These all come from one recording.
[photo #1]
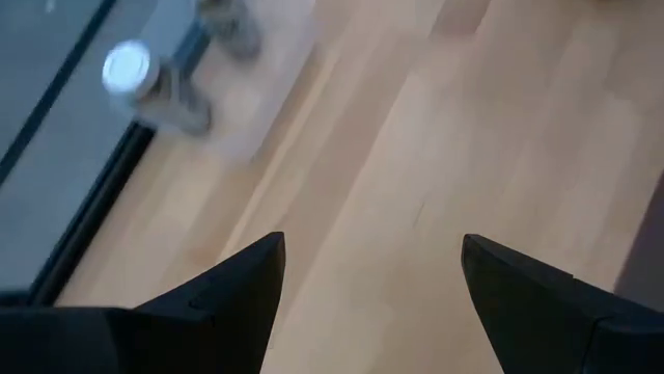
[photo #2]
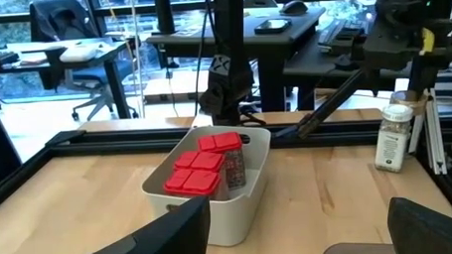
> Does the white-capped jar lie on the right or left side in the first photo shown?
Left.
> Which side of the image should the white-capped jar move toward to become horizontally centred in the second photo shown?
Left.
